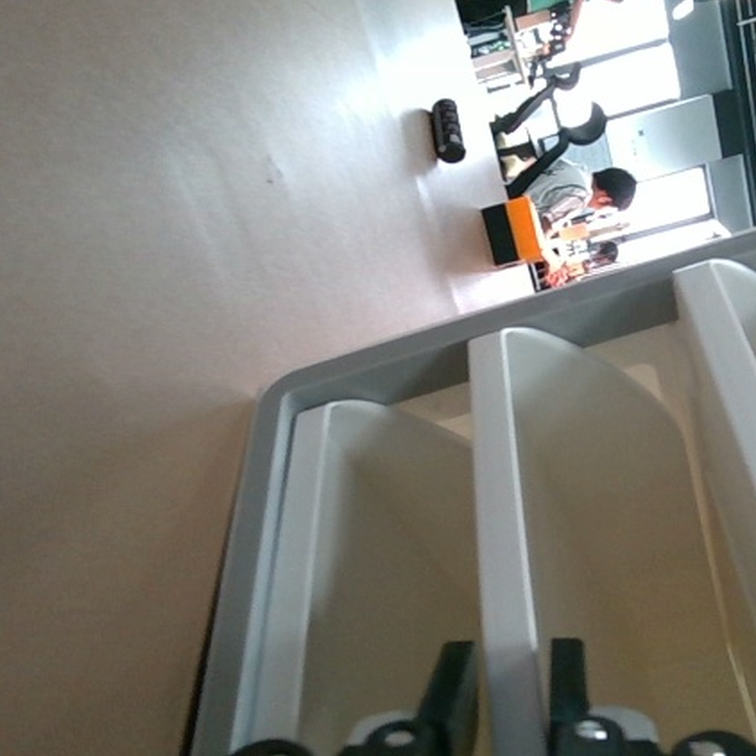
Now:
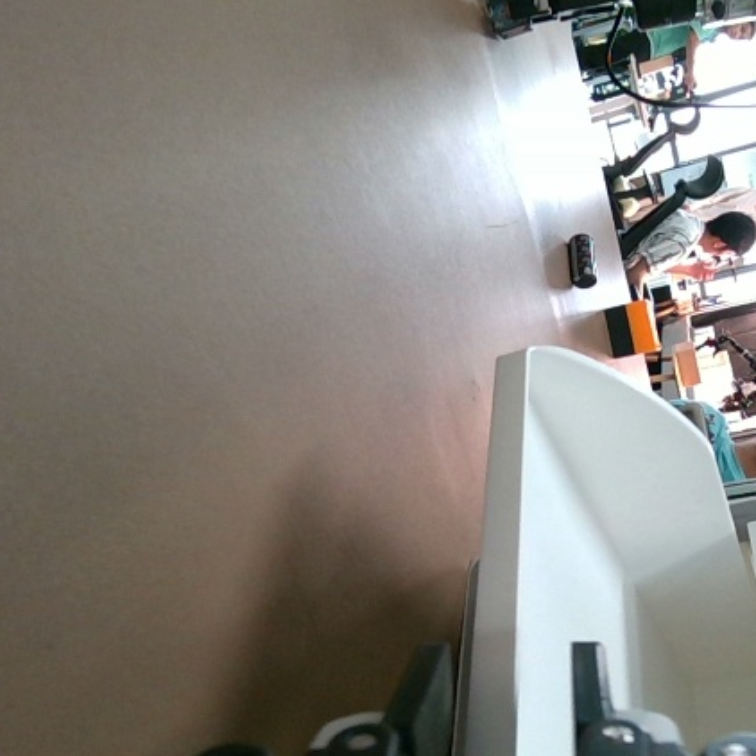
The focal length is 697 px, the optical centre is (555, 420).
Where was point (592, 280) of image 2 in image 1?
[460, 151]
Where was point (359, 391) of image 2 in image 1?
out of view
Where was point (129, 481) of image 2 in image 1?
out of view
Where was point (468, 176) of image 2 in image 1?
out of view
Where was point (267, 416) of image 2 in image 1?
out of view
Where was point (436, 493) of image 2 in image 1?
[184, 267]
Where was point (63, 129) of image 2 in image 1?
out of view
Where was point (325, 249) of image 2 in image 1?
out of view
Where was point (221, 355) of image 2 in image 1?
out of view
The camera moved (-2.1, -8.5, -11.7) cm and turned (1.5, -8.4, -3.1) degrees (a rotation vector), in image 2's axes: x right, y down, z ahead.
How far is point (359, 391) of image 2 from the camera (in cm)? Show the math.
In image 1: out of view, so can't triangulate
Depth ≈ 29.4 cm
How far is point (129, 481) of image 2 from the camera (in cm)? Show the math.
In image 1: out of view, so can't triangulate
Depth ≈ 17.4 cm
